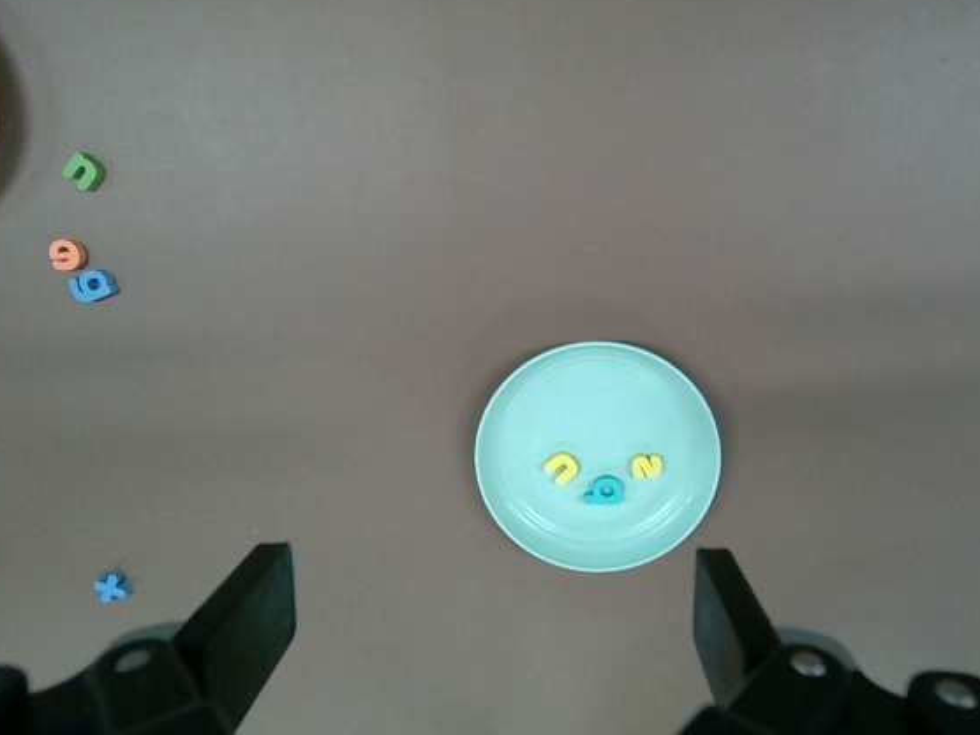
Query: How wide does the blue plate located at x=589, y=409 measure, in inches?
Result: 7.8
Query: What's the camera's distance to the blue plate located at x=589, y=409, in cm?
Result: 56.6
